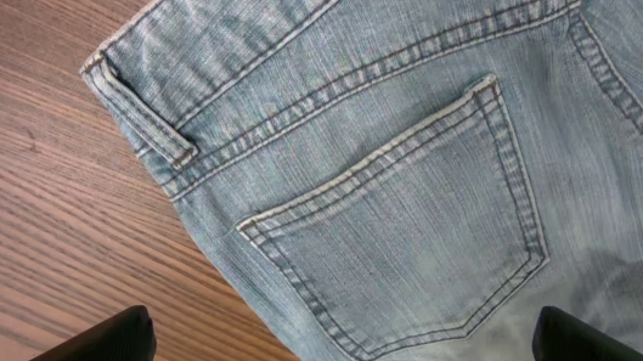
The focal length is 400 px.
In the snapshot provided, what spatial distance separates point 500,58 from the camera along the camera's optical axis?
164 millimetres

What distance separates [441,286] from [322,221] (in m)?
0.076

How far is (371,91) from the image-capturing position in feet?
0.569

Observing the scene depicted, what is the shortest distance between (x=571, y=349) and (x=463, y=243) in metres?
0.126

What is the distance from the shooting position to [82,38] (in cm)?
16.9

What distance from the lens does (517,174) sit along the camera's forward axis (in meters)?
0.184

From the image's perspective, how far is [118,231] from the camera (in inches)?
8.09

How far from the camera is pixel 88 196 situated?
198mm

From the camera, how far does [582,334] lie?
73 mm

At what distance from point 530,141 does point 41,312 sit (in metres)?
0.275

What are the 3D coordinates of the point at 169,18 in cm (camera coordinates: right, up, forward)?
(-6.1, 6.6, 16.4)

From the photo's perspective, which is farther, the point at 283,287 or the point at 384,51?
the point at 283,287

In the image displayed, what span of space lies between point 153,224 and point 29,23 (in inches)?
3.89

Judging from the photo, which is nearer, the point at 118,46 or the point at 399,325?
the point at 118,46

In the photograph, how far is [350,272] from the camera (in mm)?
210

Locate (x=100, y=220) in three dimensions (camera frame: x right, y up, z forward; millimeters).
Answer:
(-110, -20, 203)

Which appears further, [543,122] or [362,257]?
[362,257]

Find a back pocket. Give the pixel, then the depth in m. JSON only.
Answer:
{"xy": [407, 230], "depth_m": 0.198}
